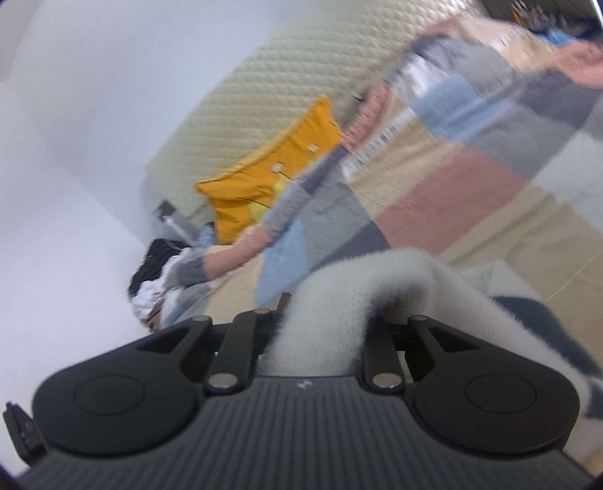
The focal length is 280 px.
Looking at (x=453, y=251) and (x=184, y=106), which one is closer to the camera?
(x=453, y=251)

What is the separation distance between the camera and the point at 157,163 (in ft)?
3.986

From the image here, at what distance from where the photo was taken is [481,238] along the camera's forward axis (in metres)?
0.313

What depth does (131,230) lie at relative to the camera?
4.976ft

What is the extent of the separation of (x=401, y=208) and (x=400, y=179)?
0.314 feet

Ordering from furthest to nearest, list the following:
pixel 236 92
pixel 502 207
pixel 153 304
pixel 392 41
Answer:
pixel 153 304, pixel 236 92, pixel 392 41, pixel 502 207

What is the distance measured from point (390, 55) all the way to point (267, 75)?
1.630 feet

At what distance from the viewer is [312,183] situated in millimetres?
768

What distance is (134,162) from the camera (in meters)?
1.282

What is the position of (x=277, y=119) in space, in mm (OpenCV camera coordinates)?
(-118, -461, 1064)

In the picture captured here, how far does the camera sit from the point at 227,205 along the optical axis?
107.3cm

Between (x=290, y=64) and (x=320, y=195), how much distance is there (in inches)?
23.99

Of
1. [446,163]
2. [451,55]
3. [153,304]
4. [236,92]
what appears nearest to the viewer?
[446,163]

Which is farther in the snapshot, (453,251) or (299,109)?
(299,109)

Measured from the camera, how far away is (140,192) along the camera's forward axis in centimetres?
137.5

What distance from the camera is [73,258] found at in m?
1.086

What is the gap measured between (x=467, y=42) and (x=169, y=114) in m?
1.279

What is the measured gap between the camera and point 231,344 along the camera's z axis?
7.4cm

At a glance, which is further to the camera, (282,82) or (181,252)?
(181,252)

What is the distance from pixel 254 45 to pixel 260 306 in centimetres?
106.7

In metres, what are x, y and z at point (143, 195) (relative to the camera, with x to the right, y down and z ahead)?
(-0.933, -0.219, 1.389)

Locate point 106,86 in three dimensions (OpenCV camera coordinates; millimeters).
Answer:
(-1059, -777, 1044)

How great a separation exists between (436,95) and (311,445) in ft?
2.329
